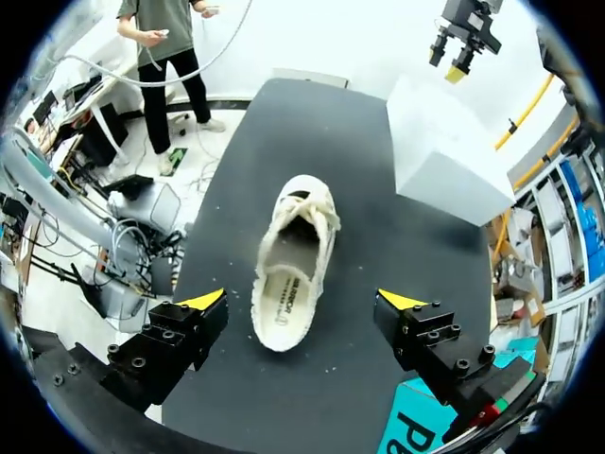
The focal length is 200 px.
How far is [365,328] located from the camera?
272 millimetres

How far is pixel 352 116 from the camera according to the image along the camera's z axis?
1.552 feet

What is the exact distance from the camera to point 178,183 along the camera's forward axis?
1175mm

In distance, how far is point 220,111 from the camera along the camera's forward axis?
1.521m

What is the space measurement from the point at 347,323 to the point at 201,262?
0.810 ft

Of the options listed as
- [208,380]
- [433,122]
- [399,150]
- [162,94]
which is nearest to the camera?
[208,380]

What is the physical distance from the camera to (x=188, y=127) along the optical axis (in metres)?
1.407

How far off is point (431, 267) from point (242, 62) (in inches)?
68.94

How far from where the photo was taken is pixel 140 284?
2.360ft

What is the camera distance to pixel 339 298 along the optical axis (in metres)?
0.289

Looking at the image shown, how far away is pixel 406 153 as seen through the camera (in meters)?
0.361

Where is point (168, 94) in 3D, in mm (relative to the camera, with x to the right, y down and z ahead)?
(-1091, -1051, 1076)

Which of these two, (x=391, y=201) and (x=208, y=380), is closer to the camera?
(x=208, y=380)

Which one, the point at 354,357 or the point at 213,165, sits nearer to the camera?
the point at 354,357

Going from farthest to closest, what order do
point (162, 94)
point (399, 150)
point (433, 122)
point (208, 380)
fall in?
point (162, 94) > point (399, 150) > point (433, 122) > point (208, 380)

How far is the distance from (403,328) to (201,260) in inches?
11.76

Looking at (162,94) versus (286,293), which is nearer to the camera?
(286,293)

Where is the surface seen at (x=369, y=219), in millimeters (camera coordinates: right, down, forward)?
(119, -8, 350)

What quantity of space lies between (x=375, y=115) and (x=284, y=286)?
519mm

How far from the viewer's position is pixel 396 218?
35.9cm

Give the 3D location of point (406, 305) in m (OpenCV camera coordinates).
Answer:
(0.049, 0.039, 0.081)

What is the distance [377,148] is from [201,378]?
1.912 ft

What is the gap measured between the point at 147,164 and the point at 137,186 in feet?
2.306
